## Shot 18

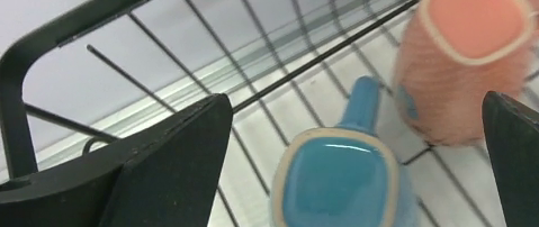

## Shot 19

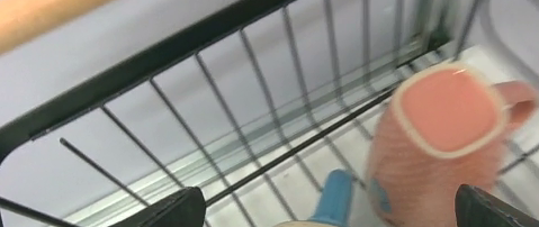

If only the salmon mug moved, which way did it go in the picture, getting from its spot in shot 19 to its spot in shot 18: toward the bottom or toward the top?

toward the top

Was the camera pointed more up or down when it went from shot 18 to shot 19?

up

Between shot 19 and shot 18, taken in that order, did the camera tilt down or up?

down

